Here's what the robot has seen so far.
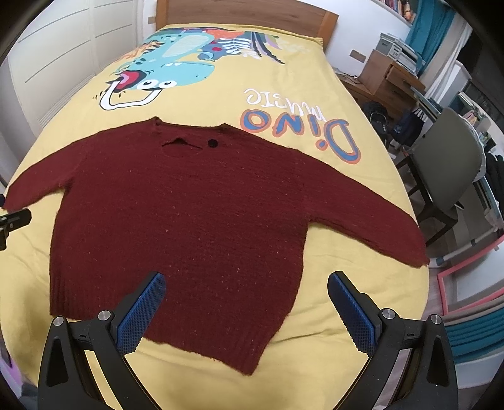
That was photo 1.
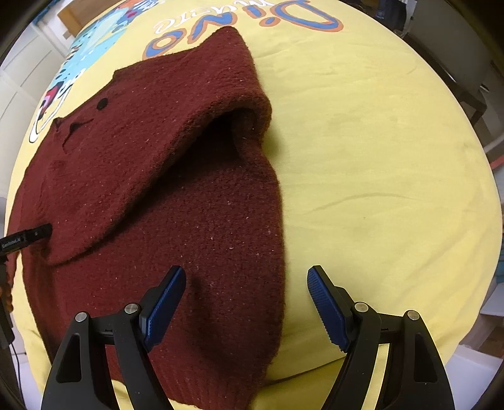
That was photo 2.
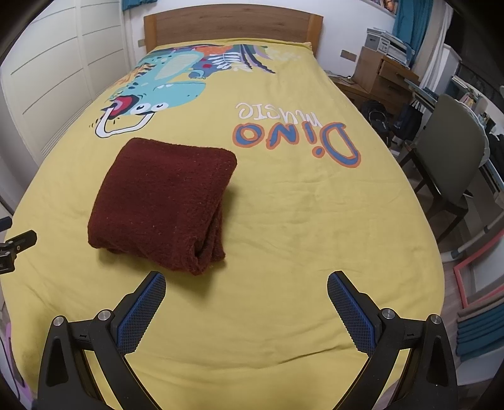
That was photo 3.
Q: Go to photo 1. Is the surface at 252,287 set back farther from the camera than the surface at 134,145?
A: No.
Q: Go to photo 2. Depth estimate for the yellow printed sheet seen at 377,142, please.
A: About 5.4 inches.
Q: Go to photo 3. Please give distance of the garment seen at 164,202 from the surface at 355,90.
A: About 70.2 inches.
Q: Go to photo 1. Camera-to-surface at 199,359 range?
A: About 8.5 inches.
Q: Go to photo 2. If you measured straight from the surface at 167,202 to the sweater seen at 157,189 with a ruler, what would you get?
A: About 0.6 inches.
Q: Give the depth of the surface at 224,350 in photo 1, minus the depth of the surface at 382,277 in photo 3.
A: -2.6 inches.
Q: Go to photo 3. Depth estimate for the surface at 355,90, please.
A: About 48.6 inches.
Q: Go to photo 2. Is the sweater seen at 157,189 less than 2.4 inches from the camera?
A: No.
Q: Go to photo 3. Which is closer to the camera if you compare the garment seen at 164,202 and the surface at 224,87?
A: The garment seen at 164,202.
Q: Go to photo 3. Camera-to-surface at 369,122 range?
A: About 50.4 inches.
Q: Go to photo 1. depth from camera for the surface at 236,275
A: About 11.1 inches.
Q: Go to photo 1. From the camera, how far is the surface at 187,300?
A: About 9.9 inches.
